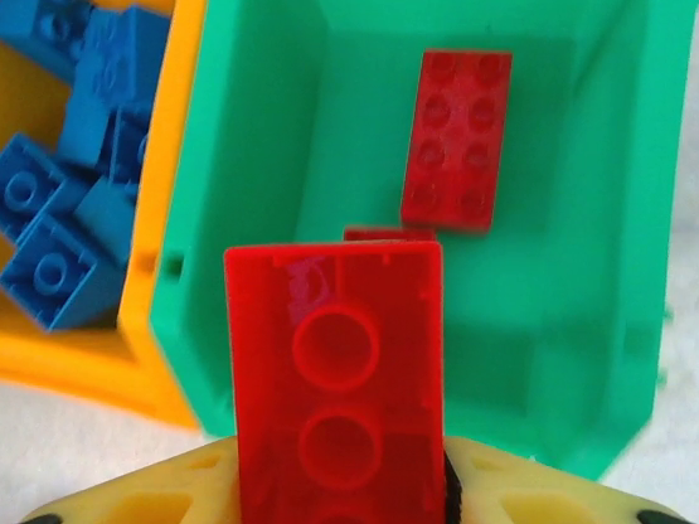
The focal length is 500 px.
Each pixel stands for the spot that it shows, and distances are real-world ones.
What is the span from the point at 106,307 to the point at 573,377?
0.17 meters

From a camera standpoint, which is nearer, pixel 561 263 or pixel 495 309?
pixel 561 263

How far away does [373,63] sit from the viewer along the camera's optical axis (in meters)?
0.20

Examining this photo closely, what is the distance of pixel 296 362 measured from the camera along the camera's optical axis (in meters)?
0.07

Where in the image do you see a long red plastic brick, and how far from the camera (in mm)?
(339, 402), 72 mm

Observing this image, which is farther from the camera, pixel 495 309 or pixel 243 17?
pixel 495 309

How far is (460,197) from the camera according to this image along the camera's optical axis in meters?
0.17

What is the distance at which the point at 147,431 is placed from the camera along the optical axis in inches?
8.32

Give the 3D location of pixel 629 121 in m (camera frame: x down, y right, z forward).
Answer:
(-0.033, 0.065, 0.116)

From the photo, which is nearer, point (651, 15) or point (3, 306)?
point (651, 15)

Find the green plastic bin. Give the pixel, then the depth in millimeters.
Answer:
[258, 161], 158 millimeters

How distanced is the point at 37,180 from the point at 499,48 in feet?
0.61

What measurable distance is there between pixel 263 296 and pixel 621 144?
9.6 cm

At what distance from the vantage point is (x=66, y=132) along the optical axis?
195mm

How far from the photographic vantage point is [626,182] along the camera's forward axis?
11.2 centimetres

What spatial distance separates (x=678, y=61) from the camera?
0.366 feet

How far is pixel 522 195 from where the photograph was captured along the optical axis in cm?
18.7

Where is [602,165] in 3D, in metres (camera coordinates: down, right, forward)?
(-0.025, 0.067, 0.132)
